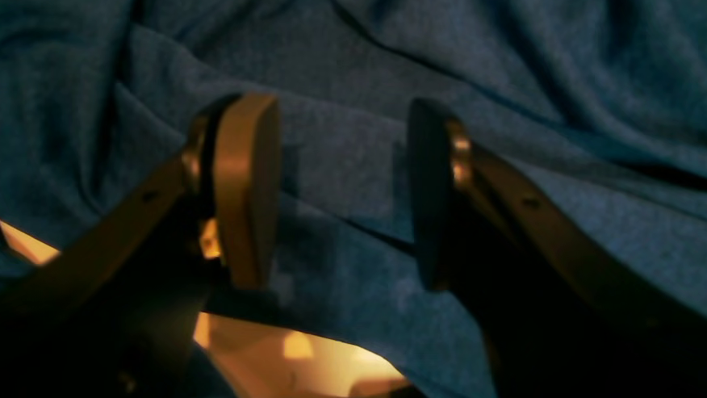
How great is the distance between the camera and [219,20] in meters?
0.170

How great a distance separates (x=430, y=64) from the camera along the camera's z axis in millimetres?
163

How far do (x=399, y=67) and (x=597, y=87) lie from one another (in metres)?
0.070

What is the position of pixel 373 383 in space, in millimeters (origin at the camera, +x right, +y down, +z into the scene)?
(7, 71, 177)

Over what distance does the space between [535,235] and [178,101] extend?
147 mm

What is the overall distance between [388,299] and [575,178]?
3.09 inches

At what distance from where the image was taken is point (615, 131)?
152 millimetres

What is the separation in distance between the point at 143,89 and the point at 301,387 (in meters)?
0.135

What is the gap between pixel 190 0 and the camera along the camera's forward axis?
0.567 ft

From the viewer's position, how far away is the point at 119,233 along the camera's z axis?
69 millimetres

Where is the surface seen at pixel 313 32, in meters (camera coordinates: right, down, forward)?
(-0.016, -0.065, 0.168)

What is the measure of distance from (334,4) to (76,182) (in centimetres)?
12.7

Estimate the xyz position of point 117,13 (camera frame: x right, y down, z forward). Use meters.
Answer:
(-0.096, -0.075, 0.171)

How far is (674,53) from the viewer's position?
0.148 meters

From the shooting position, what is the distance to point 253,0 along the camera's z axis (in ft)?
0.552

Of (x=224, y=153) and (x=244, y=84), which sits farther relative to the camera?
(x=244, y=84)

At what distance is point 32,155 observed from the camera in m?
0.177

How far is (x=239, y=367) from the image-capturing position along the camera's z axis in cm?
18.4

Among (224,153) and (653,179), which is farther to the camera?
(653,179)

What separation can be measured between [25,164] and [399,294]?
0.164 meters

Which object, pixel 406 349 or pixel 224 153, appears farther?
pixel 406 349
